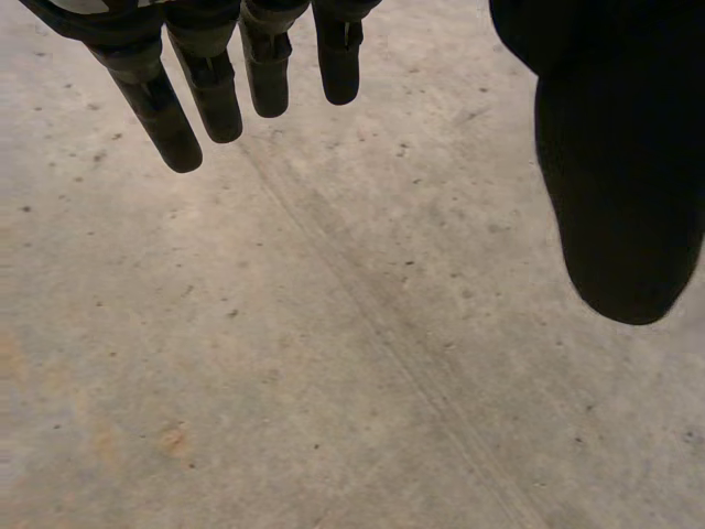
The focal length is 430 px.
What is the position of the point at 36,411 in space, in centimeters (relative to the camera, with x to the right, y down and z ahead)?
(-31.8, 14.4, 43.0)

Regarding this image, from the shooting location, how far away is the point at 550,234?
58.0 cm

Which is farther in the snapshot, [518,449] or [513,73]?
[513,73]

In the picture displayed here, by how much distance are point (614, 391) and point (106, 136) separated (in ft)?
2.349

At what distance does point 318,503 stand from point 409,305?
23.2 centimetres

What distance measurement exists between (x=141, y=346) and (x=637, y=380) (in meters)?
0.569

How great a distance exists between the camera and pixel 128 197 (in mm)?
540

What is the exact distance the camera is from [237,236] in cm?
53.3

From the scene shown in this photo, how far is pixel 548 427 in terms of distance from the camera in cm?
47.5

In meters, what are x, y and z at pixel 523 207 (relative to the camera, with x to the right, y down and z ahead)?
(0.234, -0.083, 0.593)

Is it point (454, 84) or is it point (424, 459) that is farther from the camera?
point (454, 84)

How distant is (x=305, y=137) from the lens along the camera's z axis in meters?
0.608

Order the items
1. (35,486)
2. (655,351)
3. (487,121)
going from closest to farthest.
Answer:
1. (35,486)
2. (655,351)
3. (487,121)

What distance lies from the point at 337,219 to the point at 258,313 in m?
0.157

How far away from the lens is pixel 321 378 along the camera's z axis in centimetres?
47.2

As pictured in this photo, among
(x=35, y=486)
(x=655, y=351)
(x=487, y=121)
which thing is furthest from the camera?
(x=487, y=121)

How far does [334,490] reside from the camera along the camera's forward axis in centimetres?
42.8

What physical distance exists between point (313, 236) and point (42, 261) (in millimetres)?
315

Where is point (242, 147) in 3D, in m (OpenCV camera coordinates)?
(-0.152, -0.166, 0.591)

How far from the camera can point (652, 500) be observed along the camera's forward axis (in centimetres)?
45.4

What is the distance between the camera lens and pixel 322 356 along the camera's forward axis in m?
0.482

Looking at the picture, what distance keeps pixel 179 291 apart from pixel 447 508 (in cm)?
37.1

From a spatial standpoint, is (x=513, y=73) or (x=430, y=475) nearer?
(x=430, y=475)
